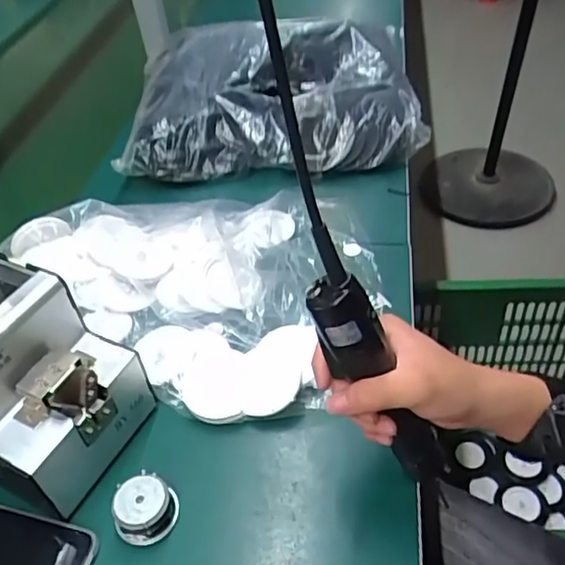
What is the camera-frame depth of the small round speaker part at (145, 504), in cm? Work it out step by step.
Opposite edges: (144, 470), (144, 546)
Physical span across the line of sight ≈ 6.0 cm
Span in the image = 546 - 470 = 76 px
Focal length ≈ 580 px
Distance = focal length × physical span / span in the image = 580 × 6.0 / 76 = 45.8 cm
